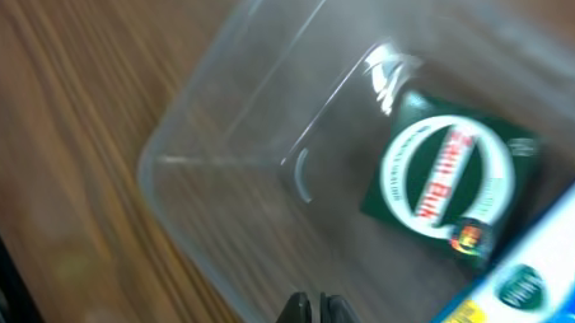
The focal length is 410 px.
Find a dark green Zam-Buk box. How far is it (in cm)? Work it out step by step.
Pixel: (461, 155)
Edge pixels: (390, 144), (514, 205)
Apparent size = sqrt((514 - 390)^2 + (205 - 144)^2) = 138 px
Physical size: about 6.1 cm
Depth = focal length * physical size / apparent size = 410 * 6.1 / 138 = 18.1 cm
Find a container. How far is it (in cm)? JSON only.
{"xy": [356, 28], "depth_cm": 23.9}
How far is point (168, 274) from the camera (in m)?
0.281
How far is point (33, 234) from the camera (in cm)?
32.9
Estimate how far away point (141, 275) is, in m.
0.289
